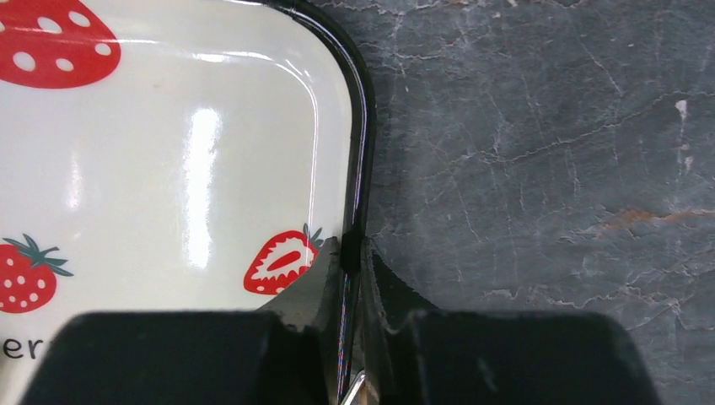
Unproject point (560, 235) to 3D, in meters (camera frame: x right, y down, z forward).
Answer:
(0.094, 0.015, 0.166)

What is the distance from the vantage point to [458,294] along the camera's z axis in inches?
6.79

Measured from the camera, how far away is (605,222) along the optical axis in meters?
0.165

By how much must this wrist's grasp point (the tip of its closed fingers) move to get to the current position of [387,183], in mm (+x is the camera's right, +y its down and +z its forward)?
(15, -26, 8)

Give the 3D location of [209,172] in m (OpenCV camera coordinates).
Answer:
(-0.061, -0.013, 0.152)

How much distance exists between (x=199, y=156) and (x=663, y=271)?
21.8 cm

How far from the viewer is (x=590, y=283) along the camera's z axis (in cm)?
17.3

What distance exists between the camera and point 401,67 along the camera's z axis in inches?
5.71

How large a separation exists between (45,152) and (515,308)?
21.9cm

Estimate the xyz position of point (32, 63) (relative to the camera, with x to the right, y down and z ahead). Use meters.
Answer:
(-0.124, -0.054, 0.139)

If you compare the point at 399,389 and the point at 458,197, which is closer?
the point at 399,389

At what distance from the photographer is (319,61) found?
14.2cm

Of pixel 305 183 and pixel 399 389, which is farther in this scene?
pixel 305 183

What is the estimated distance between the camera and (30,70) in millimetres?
139

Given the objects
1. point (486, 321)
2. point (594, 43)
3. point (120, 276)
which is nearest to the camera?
point (486, 321)

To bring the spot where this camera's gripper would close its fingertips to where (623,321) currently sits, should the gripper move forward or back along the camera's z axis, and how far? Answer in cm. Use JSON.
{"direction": "forward", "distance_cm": 2.9}

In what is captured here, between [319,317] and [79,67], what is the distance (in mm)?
142

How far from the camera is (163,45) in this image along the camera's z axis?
13.8cm

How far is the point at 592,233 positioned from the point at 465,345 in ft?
0.545

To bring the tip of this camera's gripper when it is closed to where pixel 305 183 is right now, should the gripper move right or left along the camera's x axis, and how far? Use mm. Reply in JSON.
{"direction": "left", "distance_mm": 20}

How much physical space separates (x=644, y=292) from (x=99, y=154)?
10.03 inches

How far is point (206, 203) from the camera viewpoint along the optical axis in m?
0.156

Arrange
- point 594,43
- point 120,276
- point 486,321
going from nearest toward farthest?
point 486,321, point 594,43, point 120,276

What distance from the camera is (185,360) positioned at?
0.103 feet

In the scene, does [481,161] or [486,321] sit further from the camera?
[481,161]

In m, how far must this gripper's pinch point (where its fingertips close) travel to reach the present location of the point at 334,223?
0.016

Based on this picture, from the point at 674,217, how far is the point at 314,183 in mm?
164
